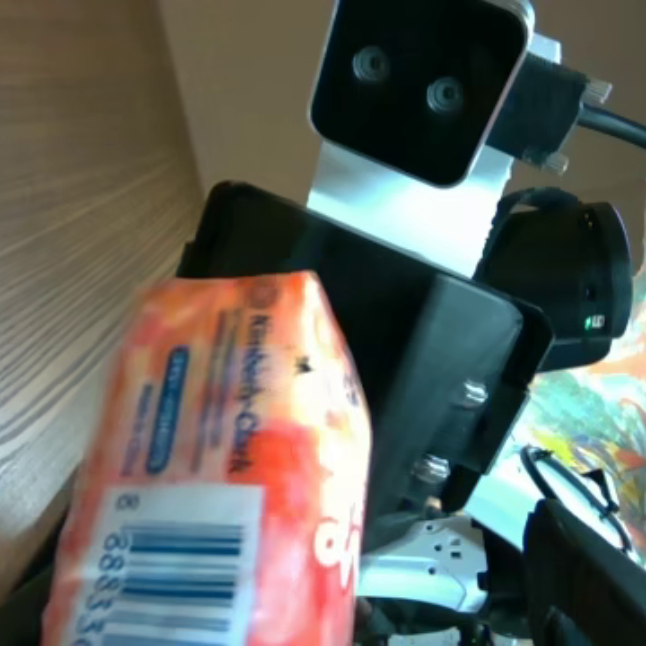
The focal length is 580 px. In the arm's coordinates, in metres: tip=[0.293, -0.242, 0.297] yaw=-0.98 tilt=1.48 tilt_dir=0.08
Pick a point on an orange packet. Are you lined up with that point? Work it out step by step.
Orange packet: pixel (210, 548)
Where the gripper would land, going straight down: left of the picture
Offset right in the picture ≈ -0.039 m, ignoring height (the point only appears right of the landing spot because of the viewpoint)
Offset up in the picture ≈ -0.011 m
Picture right, in the arm's axes = (cos(yaw), sin(yaw)) = (cos(-0.98), sin(-0.98)) = (0.557, -0.830)
Picture up, in the arm's axes = (-sin(yaw), cos(yaw)) = (0.830, 0.557)
Move = offset right × picture right + offset up × picture up = -0.039 × (0.557, -0.830) + (-0.011) × (0.830, 0.557) = (-0.031, 0.026) m
Target = tip + move = (0.293, -0.242) + (-0.031, 0.026) = (0.262, -0.216) m
Distance to move = √((-0.031)² + 0.026²) = 0.040 m
Lined up (within 0.02 m)? 0.040 ≥ 0.02, so no
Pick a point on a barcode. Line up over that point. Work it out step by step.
Barcode: pixel (182, 589)
Where the gripper would land, going straight down: left of the picture
Offset right in the picture ≈ -0.039 m, ignoring height (the point only appears right of the landing spot because of the viewpoint)
Offset up in the picture ≈ -0.015 m
Picture right, in the arm's axes = (cos(yaw), sin(yaw)) = (cos(-0.98), sin(-0.98)) = (0.557, -0.830)
Picture up, in the arm's axes = (-sin(yaw), cos(yaw)) = (0.830, 0.557)
Move = offset right × picture right + offset up × picture up = -0.039 × (0.557, -0.830) + (-0.015) × (0.830, 0.557) = (-0.034, 0.024) m
Target = tip + move = (0.293, -0.242) + (-0.034, 0.024) = (0.259, -0.218) m
Distance to move = √((-0.034)² + 0.024²) = 0.042 m
Lined up before the move (within 0.02 m)? 0.042 ≥ 0.02, so no
